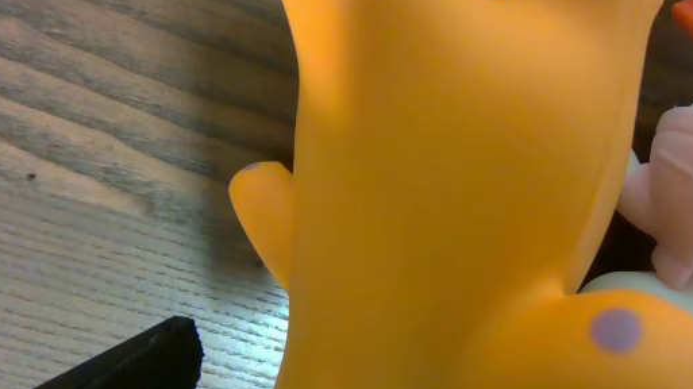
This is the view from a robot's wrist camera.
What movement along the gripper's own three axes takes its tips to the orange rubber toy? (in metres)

right by 0.005, up by 0.033, back by 0.009

